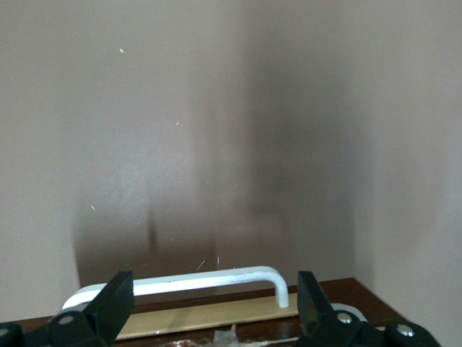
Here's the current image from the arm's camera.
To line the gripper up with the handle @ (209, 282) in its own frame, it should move 8 mm to the left and 22 mm down.
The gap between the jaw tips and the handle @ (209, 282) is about 52 mm.
